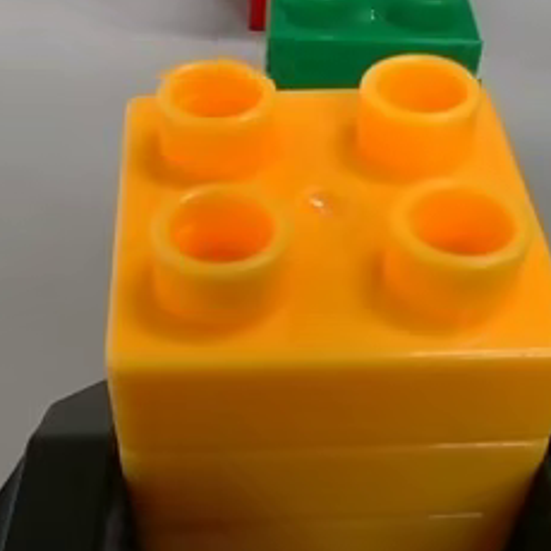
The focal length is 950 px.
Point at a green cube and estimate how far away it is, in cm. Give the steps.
Location: (348, 10)
Opposite edges: (269, 9), (470, 9)
Size in the image = 470 - 269 = 201 px
Physical size ≈ 3.1 cm
Distance from the camera = focal length · physical size / size in the image = 950 · 3.1 / 201 = 14.7 cm
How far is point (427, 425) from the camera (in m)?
0.069
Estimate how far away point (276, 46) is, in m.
0.141
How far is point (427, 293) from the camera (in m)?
0.065
